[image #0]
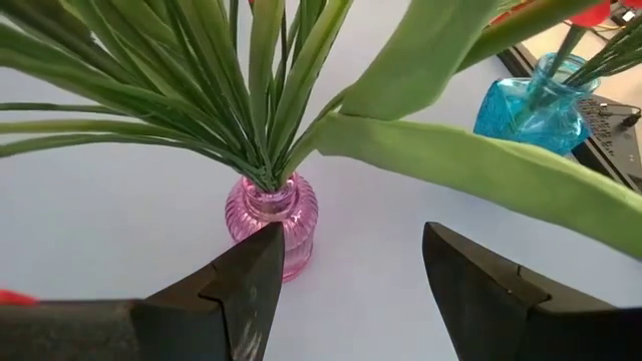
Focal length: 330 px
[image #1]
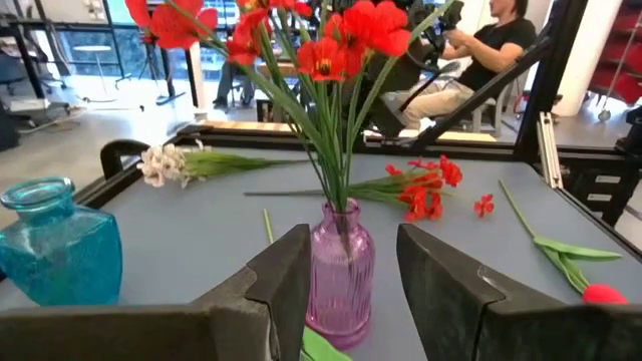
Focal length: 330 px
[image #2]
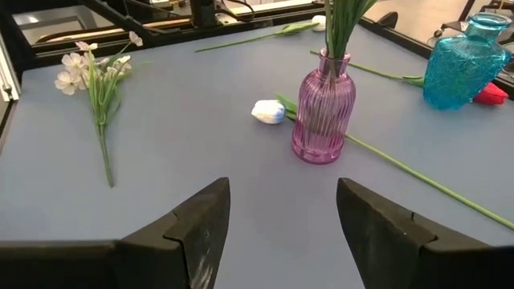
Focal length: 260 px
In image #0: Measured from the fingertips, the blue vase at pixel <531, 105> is 10 inches away.
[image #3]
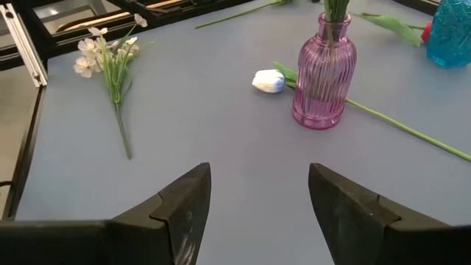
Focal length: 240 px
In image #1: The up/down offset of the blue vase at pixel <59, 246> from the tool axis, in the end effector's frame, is 3 inches down.
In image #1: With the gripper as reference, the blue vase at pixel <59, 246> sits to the left.
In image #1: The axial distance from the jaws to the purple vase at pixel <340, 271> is 5 inches.
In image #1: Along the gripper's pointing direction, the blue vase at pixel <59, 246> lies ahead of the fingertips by 5 inches.
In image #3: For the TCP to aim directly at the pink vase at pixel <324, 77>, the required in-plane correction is 3 inches right and 1 inch up.
